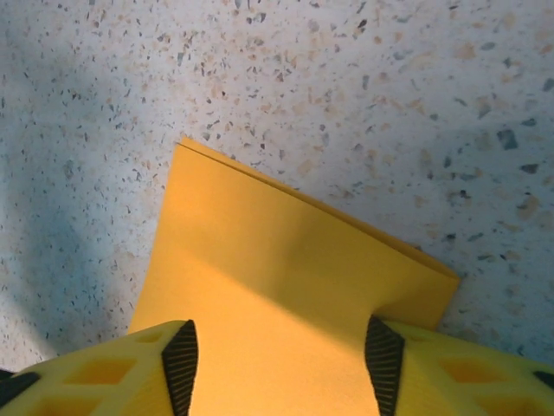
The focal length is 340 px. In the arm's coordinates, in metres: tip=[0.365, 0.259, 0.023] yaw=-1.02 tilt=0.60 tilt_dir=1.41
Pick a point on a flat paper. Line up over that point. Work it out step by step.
Flat paper: at (277, 250)
Spot straight below the gripper: (300, 322)
Error right in the picture ≈ -0.007 m
Error up in the picture ≈ 0.021 m
Picture right, in the arm's axes = (cos(yaw), sin(yaw)) = (cos(-1.02), sin(-1.02)) = (0.523, -0.852)
Picture up, in the arm's axes = (-sin(yaw), cos(yaw)) = (0.852, 0.523)
Move = error right · picture right + error up · picture up = -0.007 · (0.523, -0.852) + 0.021 · (0.852, 0.523) = (0.014, 0.017) m
New position = tip + move = (0.365, 0.259) + (0.014, 0.017) = (0.379, 0.276) m
Length of the move = √(0.014² + 0.017²) = 0.022 m
Lined up before the move (within 0.02 m)? 0.022 ≥ 0.02, so no
